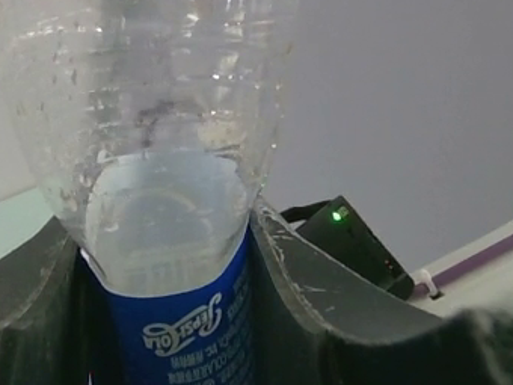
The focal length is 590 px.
Question: In the camera's view, which way would the bottle seen at (107, 106) need to slide to line up with the blue label seen at (184, 346): left or right?
Answer: Right.

Question: Trimming the picture strip by strip from its top, does the blue label seen at (184, 346) survive longer than the bottle seen at (107, 106)?
Answer: Yes.

Question: In photo terms, if a rope tied to the bottle seen at (107, 106) is pulled leftwards, does the bottle seen at (107, 106) move toward the centre or away from the centre?
Answer: Away from the centre.

